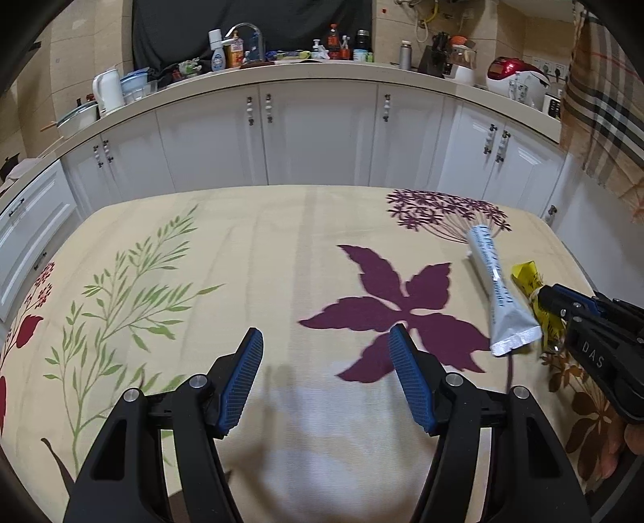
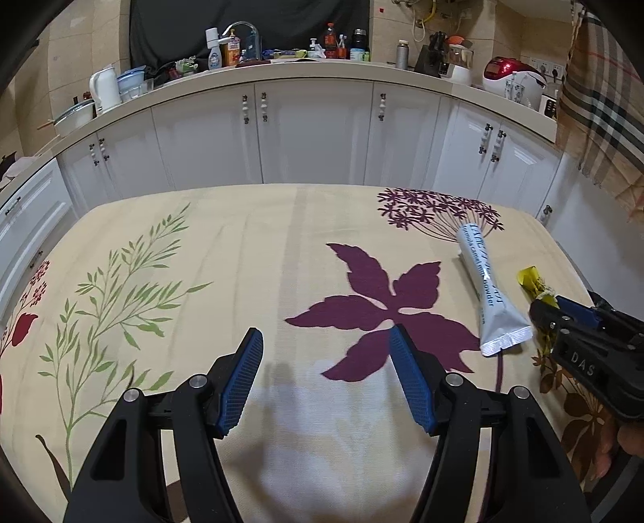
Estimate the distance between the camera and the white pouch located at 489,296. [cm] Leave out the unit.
14.2
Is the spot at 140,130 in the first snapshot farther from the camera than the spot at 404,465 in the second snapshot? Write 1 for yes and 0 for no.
1
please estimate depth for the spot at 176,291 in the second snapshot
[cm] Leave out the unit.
16.9
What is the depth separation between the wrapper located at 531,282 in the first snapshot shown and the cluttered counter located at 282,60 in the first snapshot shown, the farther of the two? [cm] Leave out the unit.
52.1
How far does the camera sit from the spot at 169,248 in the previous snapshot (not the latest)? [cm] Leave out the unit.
20.9
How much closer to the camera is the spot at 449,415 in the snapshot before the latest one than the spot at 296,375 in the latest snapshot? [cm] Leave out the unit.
7.0
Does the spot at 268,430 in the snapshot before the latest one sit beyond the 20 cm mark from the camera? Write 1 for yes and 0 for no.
0
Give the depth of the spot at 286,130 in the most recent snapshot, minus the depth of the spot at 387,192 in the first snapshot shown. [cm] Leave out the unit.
54.6
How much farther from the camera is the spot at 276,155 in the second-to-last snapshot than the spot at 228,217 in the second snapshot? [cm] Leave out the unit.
65.5
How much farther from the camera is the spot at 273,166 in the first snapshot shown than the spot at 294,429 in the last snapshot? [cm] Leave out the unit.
81.5
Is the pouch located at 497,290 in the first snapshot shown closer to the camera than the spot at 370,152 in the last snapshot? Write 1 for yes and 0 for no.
1
